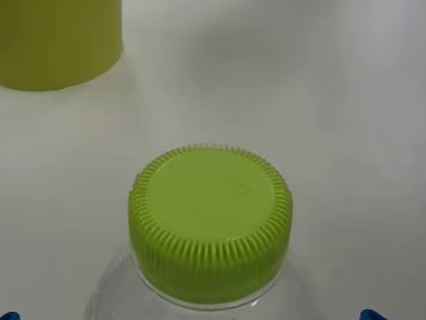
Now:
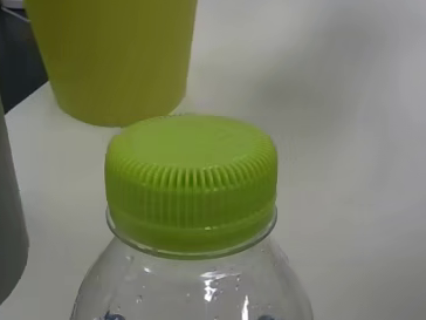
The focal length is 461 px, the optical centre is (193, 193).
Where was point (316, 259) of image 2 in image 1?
hidden
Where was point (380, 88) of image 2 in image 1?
[329, 35]
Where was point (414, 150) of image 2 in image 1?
[366, 92]
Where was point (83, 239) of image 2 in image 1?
[12, 207]
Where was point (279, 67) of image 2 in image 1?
[223, 22]
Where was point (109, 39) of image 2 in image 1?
out of view
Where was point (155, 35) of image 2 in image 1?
out of view
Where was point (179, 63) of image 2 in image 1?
[111, 18]
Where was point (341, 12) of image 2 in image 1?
out of view
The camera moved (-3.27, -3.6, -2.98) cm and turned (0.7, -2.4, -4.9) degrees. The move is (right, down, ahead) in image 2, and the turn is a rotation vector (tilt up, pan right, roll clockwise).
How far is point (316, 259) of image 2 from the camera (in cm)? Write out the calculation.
In image 1: hidden, so can't triangulate
Estimated depth ≈ 38.7 cm
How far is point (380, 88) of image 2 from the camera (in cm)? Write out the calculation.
In image 1: (329, 35)
Lens distortion: small
Without the rotation = (329, 35) rotated by (-0.7, 2.4, 4.9) degrees = (363, 52)
Parallax in y = 52 - 88 = -36 px
Pixels from centre = 52 - 193 = -141 px
Depth = (focal length · move down - pixels from centre · move ahead) / parallax = (461 · (-3.6) - (-141) · (-2.98)) / (-36) = (-1659.6 - 420.18) / (-36) = -2079.78 / (-36) = 57.8 cm
